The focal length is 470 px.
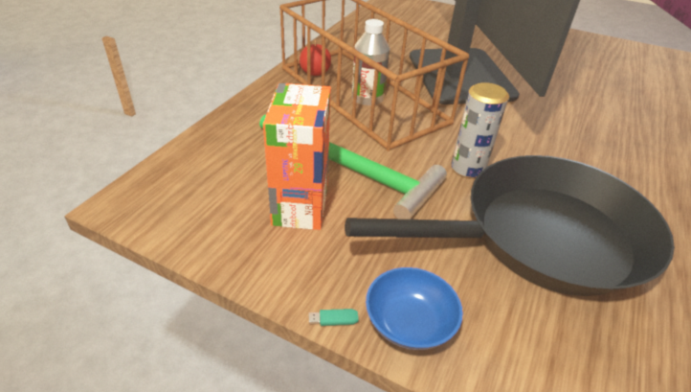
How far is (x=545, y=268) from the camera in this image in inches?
23.17

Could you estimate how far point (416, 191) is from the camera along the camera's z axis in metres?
0.653

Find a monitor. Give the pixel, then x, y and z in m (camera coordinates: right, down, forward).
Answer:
[510,21], at (0.257, -0.272, 0.753)

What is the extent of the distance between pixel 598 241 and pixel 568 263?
0.067 meters

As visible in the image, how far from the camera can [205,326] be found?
155.0cm

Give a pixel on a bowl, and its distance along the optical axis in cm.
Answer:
[413,308], 53.4 cm

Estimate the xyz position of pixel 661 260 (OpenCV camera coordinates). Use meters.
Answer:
(0.367, 0.075, 0.564)

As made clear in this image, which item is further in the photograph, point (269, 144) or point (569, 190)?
point (569, 190)

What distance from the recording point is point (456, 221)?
1.891ft

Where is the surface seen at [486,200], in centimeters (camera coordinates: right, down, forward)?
(19.6, 0.7, 66.6)

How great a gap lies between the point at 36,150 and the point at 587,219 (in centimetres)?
238.9

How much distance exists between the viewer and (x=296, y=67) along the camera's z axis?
2.999ft

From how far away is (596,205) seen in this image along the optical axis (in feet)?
2.225

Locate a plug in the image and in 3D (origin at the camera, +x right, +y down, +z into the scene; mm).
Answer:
[334,317], at (-12, 132, 513)

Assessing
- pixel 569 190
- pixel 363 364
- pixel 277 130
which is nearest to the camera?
pixel 363 364

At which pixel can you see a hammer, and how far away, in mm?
[390,178], 679 mm

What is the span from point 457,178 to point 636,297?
272 mm

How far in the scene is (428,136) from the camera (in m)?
0.802

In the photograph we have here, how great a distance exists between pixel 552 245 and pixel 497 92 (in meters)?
0.215

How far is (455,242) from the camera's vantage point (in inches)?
24.44

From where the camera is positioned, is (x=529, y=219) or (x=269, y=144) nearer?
(x=269, y=144)
